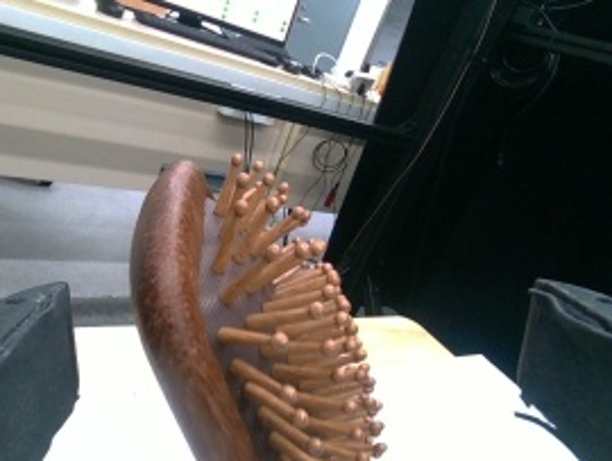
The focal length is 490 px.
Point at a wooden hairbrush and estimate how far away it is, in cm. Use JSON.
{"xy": [245, 323], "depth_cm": 8.5}
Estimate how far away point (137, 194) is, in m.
2.173
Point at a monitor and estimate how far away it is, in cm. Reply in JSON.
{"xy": [259, 23], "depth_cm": 158.8}
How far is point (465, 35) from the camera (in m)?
1.189
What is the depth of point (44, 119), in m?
1.201
